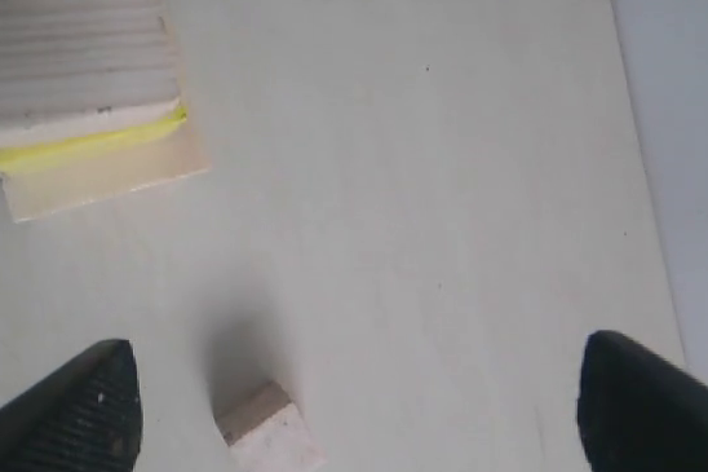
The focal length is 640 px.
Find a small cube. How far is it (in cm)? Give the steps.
Position in the image: (274, 450)
Edges: (238, 461), (304, 421)
Size in the image = sqrt((304 - 238)**2 + (461 - 421)**2) = 77 px
True size ~ 3.8 cm
Depth = focal length * true size / size in the image = 640 * 3.8 / 77 = 31.6 cm
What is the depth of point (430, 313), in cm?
41.1
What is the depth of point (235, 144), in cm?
36.2
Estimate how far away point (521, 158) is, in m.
0.439
